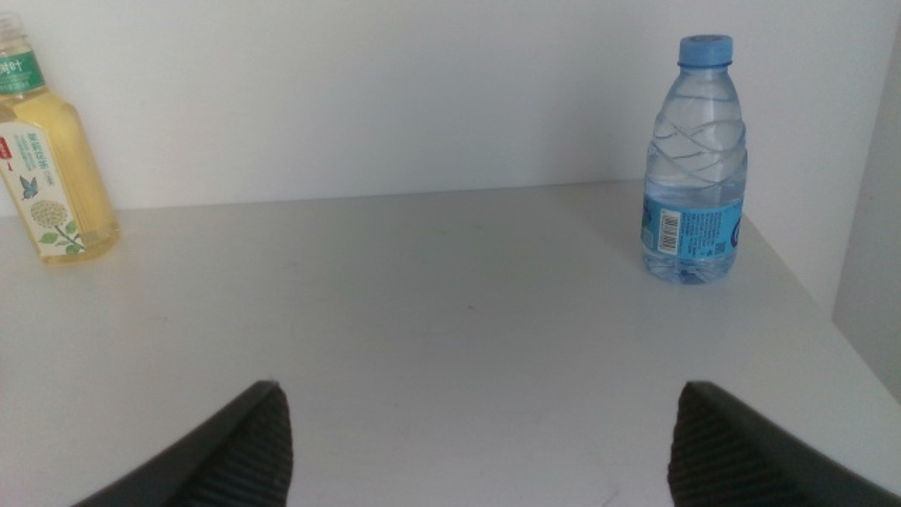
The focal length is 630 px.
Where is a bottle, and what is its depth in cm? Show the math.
Location: (696, 173)
Edge pixels: (685, 283), (708, 35)
Apparent size = sqrt((708 - 685)**2 + (283 - 35)**2) = 249 px
Physical size ~ 16.5 cm
Depth = focal length * physical size / apparent size = 630 * 16.5 / 249 = 41.7 cm
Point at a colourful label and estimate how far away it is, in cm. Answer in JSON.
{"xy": [690, 233], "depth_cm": 42.0}
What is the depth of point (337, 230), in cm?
59.3
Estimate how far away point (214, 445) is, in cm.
9.0
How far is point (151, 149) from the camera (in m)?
0.64
